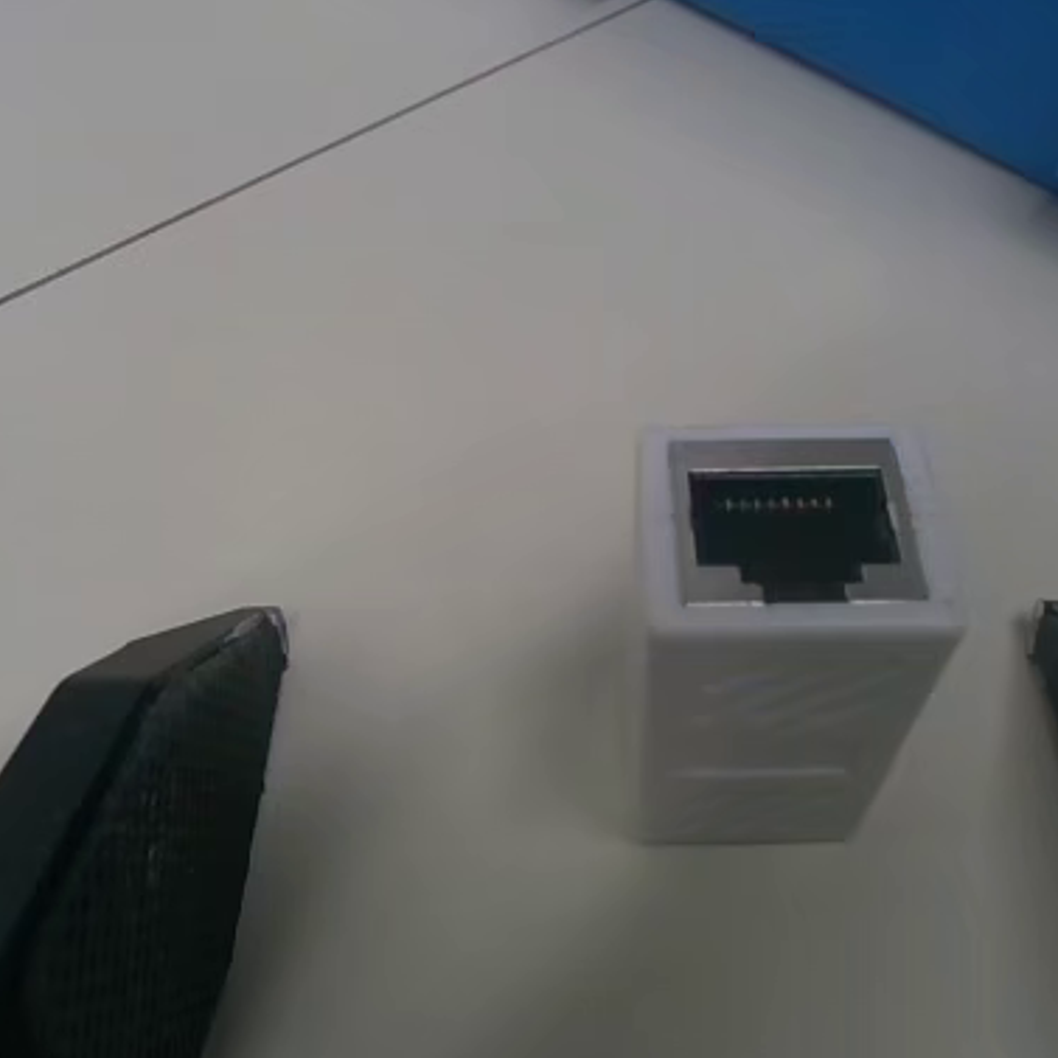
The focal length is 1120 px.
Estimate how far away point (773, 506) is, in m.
0.079
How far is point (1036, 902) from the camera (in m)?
0.091
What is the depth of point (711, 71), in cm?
17.1
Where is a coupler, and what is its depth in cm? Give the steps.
Position in the image: (795, 627)
Endpoints: (644, 635), (961, 635)
Size in the image = 961 − 644 = 317 px
True size ≈ 2.0 cm
Depth = focal length × true size / size in the image = 1120 × 2.0 / 317 = 7.1 cm
